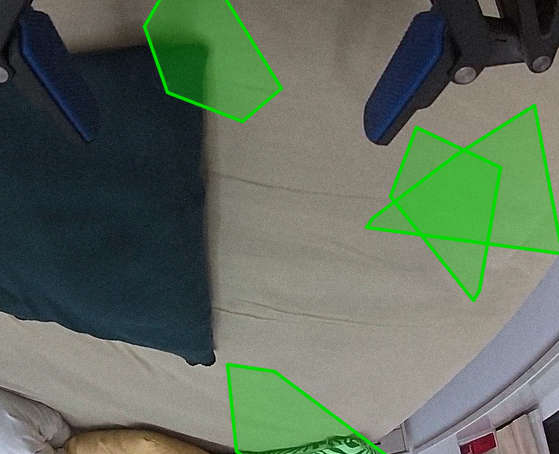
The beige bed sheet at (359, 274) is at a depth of 10 inches.
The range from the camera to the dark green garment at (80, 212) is 8 inches.
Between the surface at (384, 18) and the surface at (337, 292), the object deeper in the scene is the surface at (337, 292).
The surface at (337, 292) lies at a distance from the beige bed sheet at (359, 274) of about 1 inch.
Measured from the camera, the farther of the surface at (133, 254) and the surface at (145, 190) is the surface at (133, 254).
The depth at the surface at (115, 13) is 5 inches.
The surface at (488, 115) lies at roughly 7 inches from the camera.
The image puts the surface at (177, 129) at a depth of 7 inches.
